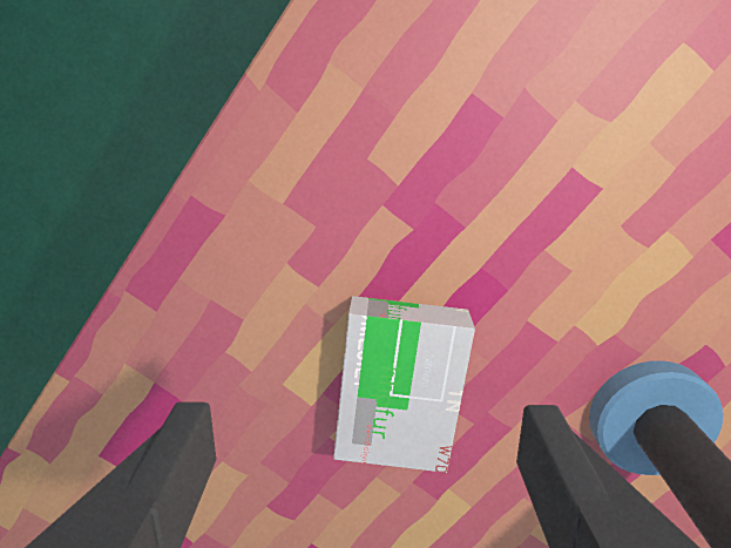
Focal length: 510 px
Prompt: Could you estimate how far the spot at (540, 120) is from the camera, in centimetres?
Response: ~32.8 cm.

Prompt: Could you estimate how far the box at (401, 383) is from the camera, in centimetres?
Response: ~35.6 cm.

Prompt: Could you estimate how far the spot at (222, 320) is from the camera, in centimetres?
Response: ~38.4 cm.

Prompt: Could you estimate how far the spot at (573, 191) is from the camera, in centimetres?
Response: ~34.2 cm.

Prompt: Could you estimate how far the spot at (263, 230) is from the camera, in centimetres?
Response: ~36.0 cm.

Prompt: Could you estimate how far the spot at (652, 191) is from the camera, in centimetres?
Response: ~33.9 cm.

